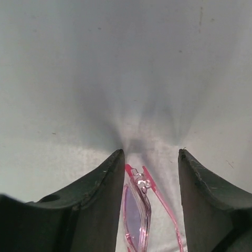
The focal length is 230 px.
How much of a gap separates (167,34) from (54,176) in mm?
115

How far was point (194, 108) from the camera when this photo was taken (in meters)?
0.140

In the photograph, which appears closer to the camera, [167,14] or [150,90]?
[167,14]

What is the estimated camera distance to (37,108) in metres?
0.132

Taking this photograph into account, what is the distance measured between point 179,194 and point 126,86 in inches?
4.03

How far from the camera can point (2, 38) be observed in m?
0.113

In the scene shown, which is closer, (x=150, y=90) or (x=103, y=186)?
(x=103, y=186)

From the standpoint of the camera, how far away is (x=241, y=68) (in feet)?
0.421

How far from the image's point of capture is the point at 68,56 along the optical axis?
119 mm

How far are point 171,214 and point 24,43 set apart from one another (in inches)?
6.48

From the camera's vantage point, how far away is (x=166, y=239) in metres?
0.209

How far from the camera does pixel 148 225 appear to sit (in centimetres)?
19.4

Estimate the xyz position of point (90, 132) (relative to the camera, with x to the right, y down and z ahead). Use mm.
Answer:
(-21, 4, 143)

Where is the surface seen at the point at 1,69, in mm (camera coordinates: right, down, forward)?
(-61, -28, 120)

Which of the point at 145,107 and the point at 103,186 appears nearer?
the point at 103,186

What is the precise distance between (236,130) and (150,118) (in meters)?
0.064

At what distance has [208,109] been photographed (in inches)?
5.55
